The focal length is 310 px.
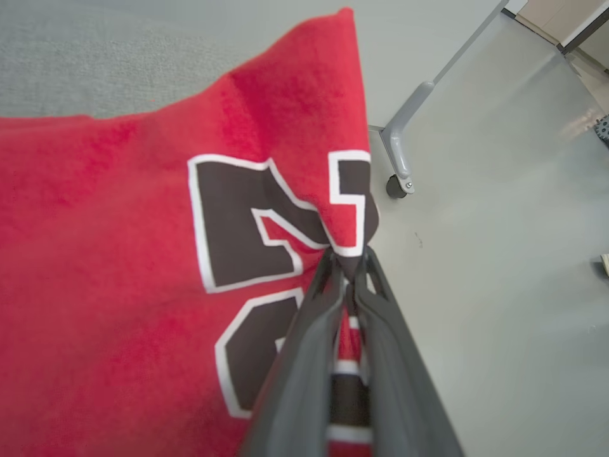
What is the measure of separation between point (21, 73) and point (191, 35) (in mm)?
137

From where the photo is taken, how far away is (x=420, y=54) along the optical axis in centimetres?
65.1

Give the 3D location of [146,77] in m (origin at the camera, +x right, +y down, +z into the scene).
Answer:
(-0.110, -0.105, 0.227)

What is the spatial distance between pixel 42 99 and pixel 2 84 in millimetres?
20

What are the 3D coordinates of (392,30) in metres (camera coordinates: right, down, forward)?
(0.169, -0.383, 0.585)

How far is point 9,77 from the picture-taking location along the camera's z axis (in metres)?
0.183

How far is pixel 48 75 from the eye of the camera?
19.4 centimetres

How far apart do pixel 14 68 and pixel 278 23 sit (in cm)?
44.6

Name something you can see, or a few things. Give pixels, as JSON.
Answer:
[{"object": "caster", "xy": [399, 184]}]

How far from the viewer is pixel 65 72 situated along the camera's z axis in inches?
7.87

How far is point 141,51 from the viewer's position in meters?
0.239

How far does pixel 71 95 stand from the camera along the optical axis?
19.4cm

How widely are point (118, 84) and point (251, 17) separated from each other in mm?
399

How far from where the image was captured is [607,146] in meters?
2.040

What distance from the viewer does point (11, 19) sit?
205mm
